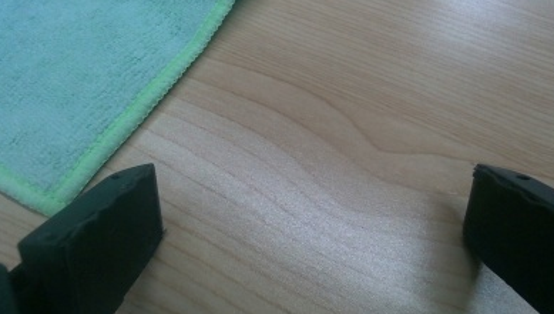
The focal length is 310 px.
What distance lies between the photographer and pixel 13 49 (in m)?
0.13

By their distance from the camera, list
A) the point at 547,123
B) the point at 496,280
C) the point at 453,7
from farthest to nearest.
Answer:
the point at 453,7 → the point at 547,123 → the point at 496,280

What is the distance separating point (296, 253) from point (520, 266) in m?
0.06

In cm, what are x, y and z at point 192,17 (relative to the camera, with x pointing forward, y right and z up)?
(13.7, -3.7, 6.1)

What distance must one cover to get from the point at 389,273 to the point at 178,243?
0.210 feet

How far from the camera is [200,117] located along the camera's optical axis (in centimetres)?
11.6

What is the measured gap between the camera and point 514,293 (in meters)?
0.09

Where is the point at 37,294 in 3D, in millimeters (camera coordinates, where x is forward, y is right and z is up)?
(54, -41, -24)

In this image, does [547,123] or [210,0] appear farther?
[210,0]

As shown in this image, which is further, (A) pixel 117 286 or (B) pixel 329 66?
(B) pixel 329 66

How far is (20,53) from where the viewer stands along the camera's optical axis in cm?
13.0

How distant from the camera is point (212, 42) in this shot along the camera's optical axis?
0.13 meters

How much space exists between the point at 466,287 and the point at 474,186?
0.105ft

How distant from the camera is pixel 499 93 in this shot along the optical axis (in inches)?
4.61

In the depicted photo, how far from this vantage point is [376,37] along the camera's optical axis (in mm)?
131

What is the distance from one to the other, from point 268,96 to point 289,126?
1.6 cm

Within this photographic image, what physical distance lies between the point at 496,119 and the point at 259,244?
0.319 ft

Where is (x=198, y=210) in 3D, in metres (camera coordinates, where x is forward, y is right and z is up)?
(0.100, -0.025, -0.017)

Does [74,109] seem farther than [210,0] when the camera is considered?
No

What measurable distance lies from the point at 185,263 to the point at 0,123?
90 millimetres

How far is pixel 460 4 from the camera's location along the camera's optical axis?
13.9 centimetres

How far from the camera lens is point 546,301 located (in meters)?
0.06

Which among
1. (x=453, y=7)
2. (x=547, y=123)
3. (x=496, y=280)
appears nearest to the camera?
(x=496, y=280)
